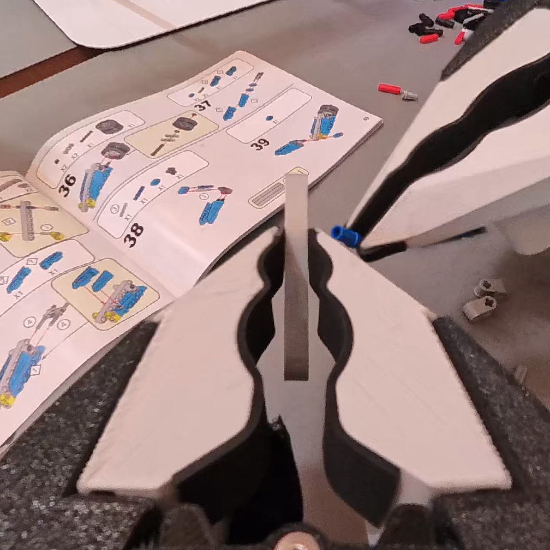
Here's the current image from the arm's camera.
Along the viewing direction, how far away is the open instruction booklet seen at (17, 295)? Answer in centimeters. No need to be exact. 20cm, roughly.
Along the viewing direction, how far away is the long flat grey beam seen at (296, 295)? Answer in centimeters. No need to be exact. 14cm, roughly.
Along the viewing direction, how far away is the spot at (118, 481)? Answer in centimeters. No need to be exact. 7cm, roughly.
